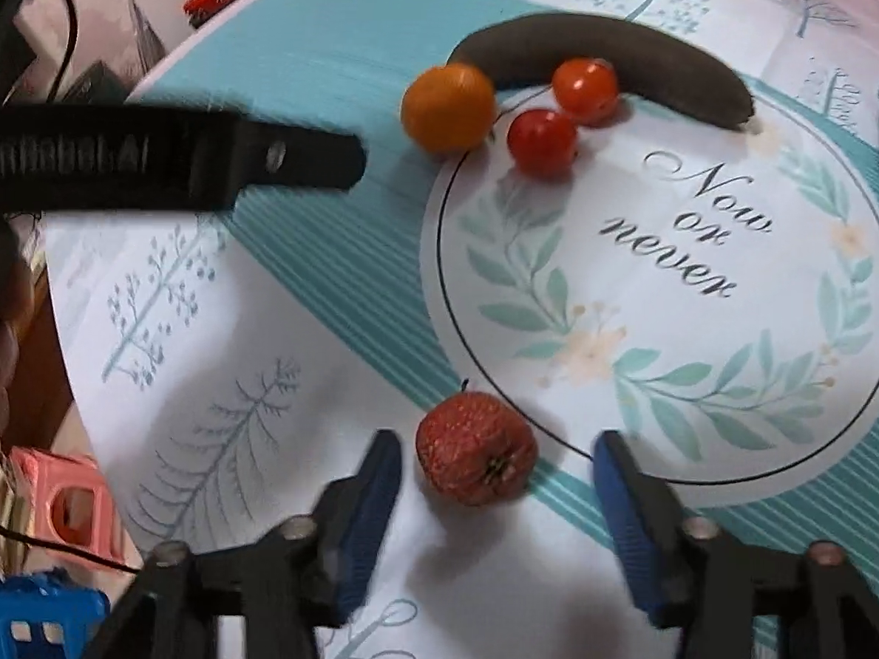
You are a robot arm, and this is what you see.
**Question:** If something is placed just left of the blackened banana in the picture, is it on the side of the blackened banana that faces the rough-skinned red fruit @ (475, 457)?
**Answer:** yes

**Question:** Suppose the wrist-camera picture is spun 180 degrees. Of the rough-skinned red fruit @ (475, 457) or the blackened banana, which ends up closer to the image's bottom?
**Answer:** the blackened banana

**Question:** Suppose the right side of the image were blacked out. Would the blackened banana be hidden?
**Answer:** yes

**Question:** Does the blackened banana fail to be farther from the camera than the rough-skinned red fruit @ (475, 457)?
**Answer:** no

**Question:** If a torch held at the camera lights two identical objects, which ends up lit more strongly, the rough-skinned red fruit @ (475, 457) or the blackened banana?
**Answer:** the rough-skinned red fruit

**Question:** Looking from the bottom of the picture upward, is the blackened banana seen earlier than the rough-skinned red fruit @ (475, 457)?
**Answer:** no

